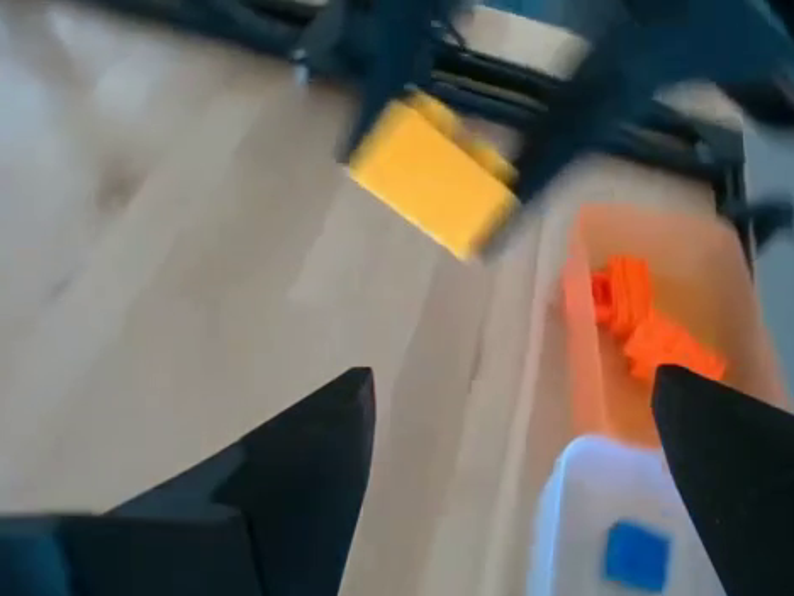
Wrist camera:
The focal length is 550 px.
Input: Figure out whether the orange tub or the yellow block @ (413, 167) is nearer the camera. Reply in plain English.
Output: The closer one is the yellow block.
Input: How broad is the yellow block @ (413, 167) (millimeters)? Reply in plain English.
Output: My estimate is 20mm.
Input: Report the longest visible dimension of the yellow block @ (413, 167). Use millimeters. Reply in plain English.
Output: Around 35mm, longest side.
